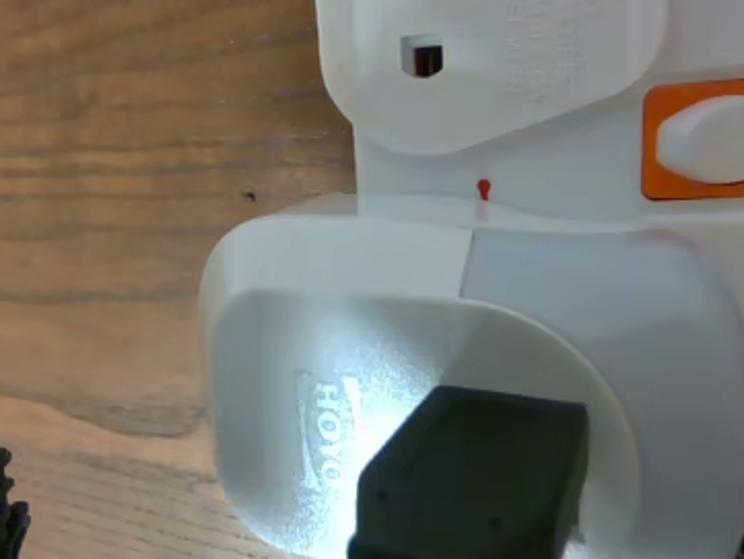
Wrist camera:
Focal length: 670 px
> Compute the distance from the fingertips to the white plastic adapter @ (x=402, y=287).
3.7 centimetres.
